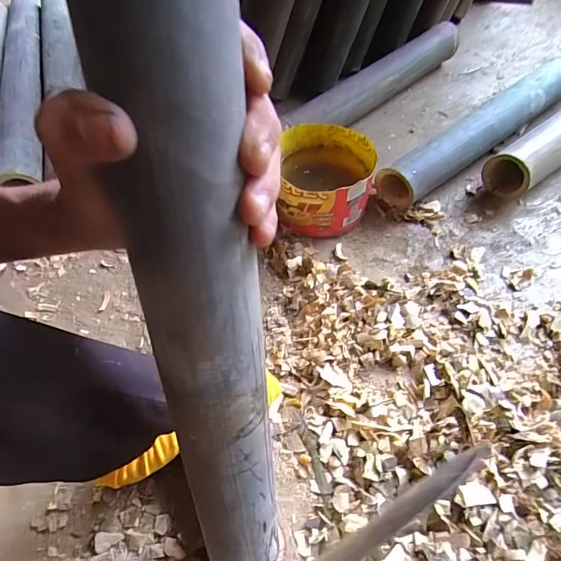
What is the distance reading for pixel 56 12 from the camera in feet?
3.02

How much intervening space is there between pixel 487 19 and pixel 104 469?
1023 millimetres

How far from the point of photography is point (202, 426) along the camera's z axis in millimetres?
216

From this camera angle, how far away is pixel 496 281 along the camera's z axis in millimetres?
539

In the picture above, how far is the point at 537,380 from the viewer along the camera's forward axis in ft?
1.52

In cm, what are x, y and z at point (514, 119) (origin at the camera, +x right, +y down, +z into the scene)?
(36.6, -25.3, 61.7)

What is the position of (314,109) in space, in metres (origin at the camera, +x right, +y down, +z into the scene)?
(0.055, -0.279, 0.640)

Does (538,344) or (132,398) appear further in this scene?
(538,344)

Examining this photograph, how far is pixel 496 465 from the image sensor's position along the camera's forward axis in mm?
386

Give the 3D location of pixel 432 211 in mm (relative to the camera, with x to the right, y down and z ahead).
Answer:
(231, -105, 598)

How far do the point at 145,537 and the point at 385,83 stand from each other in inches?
28.71

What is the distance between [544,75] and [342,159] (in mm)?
359

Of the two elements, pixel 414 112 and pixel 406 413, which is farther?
pixel 414 112

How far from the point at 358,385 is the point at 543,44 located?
783 mm

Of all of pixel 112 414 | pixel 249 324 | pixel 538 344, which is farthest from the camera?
pixel 538 344

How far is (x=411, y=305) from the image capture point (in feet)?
1.69

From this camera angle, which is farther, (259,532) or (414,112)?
(414,112)

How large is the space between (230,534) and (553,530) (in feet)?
0.98

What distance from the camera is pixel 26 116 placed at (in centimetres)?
71.7

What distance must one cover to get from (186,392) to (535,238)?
0.56 m

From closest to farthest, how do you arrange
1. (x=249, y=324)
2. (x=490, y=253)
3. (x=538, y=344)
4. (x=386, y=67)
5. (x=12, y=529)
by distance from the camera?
(x=249, y=324)
(x=12, y=529)
(x=538, y=344)
(x=490, y=253)
(x=386, y=67)

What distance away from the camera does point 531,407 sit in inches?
17.22

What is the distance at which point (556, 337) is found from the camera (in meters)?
0.48
